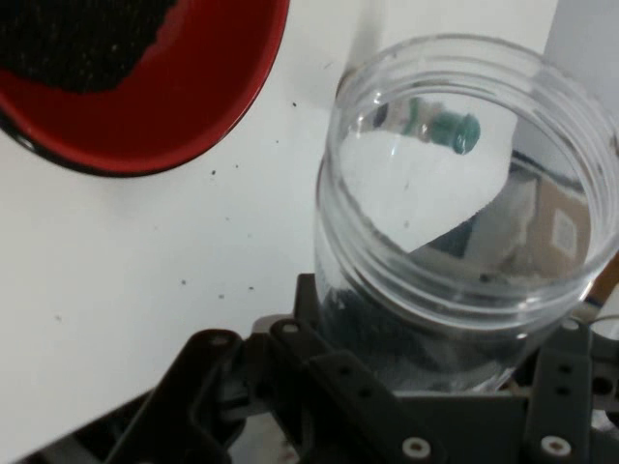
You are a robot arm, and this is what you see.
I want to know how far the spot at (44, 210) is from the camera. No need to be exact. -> Close to 28 centimeters.
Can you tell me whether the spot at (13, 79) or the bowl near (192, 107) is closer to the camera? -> The spot at (13, 79) is closest.
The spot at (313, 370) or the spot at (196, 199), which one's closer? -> The spot at (313, 370) sits closer.
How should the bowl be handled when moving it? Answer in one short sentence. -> Keep it level so the dark grains inside don't spill.
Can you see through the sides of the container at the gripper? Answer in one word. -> Yes
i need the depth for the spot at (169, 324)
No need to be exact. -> Depth: 38 centimeters.
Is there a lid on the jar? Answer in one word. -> No
